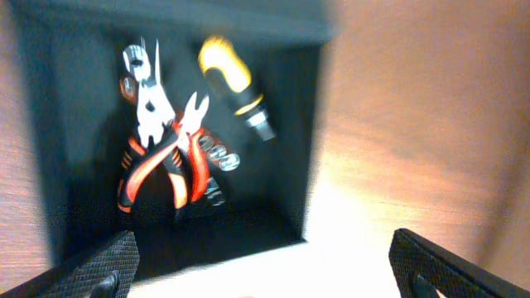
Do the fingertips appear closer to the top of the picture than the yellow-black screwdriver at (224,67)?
nope

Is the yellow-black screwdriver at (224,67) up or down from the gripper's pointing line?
up

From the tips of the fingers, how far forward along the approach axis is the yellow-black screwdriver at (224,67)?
161mm

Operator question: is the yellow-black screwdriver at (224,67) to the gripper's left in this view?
yep

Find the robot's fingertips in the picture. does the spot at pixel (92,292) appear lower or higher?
lower

